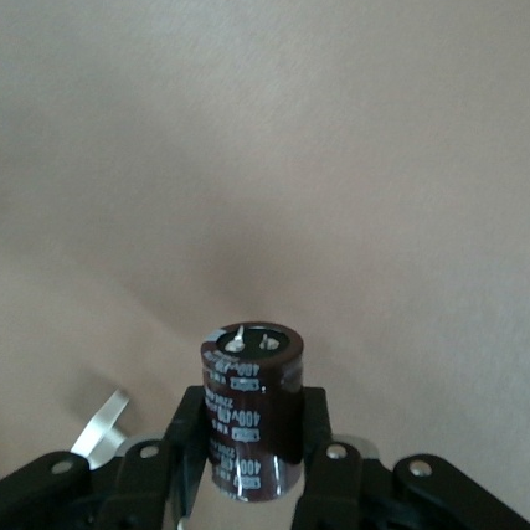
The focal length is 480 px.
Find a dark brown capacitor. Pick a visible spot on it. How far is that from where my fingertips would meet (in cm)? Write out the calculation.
Where the fingertips would meet: at (254, 431), depth ≈ 16.4 cm
Dark brown capacitor: at (250, 410), depth ≈ 13.1 cm
Ahead = object depth - fingertip depth = 13.1 - 16.4 = -3.3 cm
Right of the fingertips ≈ 0.1 cm
Down from the fingertips ≈ -1.8 cm
Straight-line distance = √(ahead² + right² + down²) = √((-3.3)² + 0.1² + (-1.8)²) = 3.8 cm
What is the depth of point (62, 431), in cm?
22.4
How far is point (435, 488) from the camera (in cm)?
10.2
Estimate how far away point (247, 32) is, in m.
0.186
